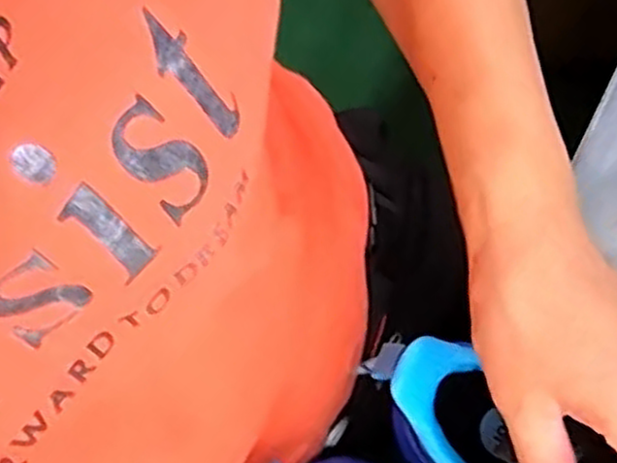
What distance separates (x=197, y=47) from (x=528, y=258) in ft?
0.397

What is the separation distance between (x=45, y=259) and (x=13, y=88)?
3.9 cm

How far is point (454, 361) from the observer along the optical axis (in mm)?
320

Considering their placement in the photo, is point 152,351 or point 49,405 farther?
point 152,351

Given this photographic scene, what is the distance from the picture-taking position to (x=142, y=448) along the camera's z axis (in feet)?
0.878

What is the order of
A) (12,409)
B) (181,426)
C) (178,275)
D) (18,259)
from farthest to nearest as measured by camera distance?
1. (181,426)
2. (178,275)
3. (12,409)
4. (18,259)

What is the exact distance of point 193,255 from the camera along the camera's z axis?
23.1 centimetres

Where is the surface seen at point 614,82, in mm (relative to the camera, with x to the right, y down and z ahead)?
(190, -93, 447)

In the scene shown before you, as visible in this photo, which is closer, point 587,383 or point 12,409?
point 12,409

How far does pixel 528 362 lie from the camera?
9.51 inches

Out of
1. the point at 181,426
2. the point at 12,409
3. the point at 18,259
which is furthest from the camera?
the point at 181,426

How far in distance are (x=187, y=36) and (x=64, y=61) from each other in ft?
0.126

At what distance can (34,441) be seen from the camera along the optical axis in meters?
0.220

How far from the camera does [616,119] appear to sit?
43.9 centimetres

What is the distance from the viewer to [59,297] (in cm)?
20.4

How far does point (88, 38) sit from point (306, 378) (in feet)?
0.656

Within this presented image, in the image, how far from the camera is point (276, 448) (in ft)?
1.142

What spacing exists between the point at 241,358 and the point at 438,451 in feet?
0.311

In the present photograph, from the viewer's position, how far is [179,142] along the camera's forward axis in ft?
0.713

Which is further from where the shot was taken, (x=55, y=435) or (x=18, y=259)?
(x=55, y=435)

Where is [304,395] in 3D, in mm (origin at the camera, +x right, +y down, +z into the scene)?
(-1, 76, 356)

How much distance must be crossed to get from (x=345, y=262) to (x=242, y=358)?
0.107m

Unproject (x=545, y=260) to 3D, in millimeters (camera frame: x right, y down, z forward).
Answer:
(79, 10, 244)
